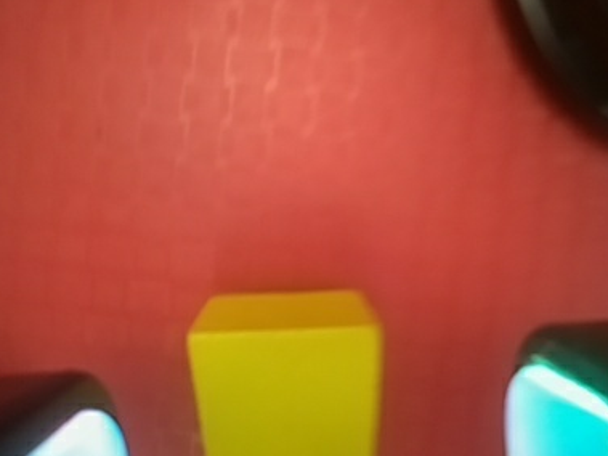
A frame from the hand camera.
The depth of the spot at <441, 431> is eleven centimetres.
From the look of it, the spot at <214, 137> is eleven centimetres from the camera.
From the viewpoint of this photo, the spot at <278, 60> is eleven centimetres away.
